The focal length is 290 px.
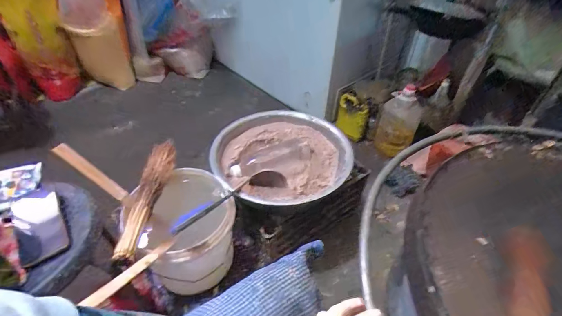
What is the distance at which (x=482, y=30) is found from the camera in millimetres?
1059

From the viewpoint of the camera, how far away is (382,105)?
4.315 ft

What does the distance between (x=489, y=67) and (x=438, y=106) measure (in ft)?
0.752

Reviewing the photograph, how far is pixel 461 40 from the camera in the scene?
1.202 m

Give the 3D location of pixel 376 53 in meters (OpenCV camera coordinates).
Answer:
(0.443, -0.483, 1.361)

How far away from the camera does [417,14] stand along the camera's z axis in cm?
124.8

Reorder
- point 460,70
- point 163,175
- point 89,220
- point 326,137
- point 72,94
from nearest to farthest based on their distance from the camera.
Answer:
1. point 89,220
2. point 163,175
3. point 326,137
4. point 460,70
5. point 72,94

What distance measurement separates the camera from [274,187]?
87.2 centimetres

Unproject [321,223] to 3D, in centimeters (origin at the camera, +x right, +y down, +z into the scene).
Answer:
(14.1, 22.6, 102.1)

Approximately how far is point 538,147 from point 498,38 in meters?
0.620

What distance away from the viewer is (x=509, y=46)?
1.031 meters

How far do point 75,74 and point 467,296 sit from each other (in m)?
2.851

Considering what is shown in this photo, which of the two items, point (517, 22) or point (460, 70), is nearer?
point (517, 22)

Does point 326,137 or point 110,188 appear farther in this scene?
point 326,137

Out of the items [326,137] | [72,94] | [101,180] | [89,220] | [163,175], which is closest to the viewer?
[89,220]

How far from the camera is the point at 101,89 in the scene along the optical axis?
8.066ft

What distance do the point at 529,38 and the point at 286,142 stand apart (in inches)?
35.17

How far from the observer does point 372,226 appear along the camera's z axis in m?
1.122

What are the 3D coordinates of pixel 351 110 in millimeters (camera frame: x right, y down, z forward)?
(338, -230, 1411)

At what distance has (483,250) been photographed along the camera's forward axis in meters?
0.457

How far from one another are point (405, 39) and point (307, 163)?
0.876 m

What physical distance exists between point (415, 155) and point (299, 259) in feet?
3.033

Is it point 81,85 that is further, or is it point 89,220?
point 81,85
